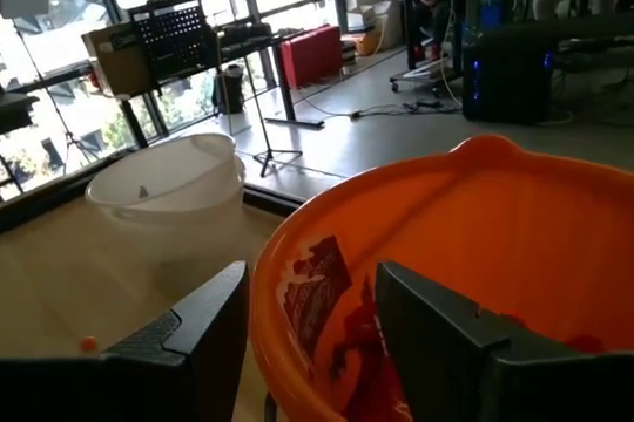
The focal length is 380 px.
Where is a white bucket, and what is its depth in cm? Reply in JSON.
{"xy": [166, 194], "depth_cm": 30.8}
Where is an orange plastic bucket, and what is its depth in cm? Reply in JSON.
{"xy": [518, 224], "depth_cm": 19.8}
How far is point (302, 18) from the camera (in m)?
5.05
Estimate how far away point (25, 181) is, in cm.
324.7
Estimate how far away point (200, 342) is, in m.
0.06
